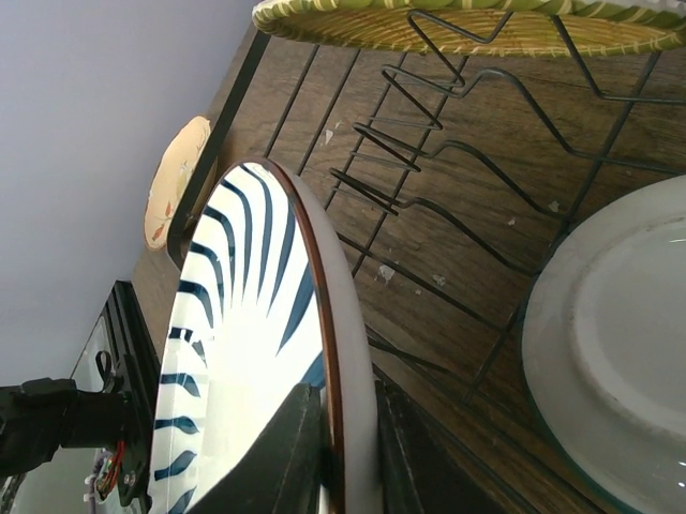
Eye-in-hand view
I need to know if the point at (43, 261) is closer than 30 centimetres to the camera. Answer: no
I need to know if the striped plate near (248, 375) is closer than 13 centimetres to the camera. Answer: no
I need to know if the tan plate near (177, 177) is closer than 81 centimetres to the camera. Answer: yes
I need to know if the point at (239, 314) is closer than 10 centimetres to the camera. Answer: no
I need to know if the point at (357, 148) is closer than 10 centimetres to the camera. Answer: no
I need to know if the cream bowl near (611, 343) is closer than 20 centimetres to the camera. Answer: yes
